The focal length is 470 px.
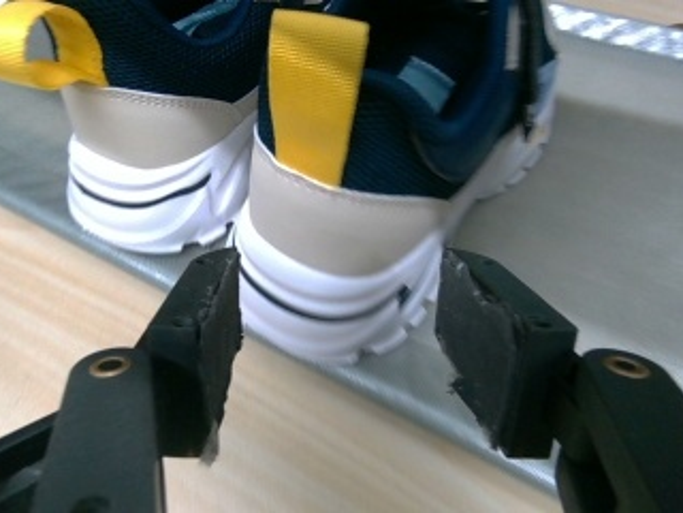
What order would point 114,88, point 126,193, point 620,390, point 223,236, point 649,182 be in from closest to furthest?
point 620,390 < point 114,88 < point 126,193 < point 223,236 < point 649,182

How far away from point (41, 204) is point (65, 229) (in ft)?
0.07

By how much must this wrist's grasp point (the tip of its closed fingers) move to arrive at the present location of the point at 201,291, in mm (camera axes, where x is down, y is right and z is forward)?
(0, -24, -32)

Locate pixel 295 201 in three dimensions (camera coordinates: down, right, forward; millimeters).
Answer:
(-16, -14, 140)

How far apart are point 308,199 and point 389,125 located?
32mm

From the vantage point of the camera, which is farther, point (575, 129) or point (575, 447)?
point (575, 129)

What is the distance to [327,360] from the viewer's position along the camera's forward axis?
0.17 m

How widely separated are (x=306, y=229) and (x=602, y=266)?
13.2 centimetres

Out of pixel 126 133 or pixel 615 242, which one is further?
pixel 615 242

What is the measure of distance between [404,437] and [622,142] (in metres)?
0.18

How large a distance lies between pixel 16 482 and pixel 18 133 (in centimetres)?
23.5

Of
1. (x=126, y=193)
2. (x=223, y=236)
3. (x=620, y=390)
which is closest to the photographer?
(x=620, y=390)

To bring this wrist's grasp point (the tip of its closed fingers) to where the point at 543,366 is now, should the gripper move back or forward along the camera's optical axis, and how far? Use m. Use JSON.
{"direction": "back", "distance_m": 0.037}

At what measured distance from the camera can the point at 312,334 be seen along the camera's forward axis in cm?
16.4

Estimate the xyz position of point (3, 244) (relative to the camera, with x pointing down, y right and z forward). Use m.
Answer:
(-0.005, -0.157, 0.201)

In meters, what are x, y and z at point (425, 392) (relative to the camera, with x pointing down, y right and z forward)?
(0.048, 0.030, 0.169)

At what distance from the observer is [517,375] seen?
0.08 m

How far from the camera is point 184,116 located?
16.5 cm

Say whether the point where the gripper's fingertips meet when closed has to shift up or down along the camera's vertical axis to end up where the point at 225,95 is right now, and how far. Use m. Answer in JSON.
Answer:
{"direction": "up", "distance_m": 0.067}

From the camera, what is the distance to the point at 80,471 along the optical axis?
4.7 centimetres

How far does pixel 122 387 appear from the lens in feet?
0.20

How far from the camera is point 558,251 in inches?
8.05

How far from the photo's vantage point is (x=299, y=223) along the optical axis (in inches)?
5.67

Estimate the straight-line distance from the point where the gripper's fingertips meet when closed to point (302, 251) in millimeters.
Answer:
39

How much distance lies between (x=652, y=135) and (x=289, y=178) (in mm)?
201

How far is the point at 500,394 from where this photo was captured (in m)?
0.08

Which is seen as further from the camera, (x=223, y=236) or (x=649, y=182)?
(x=649, y=182)
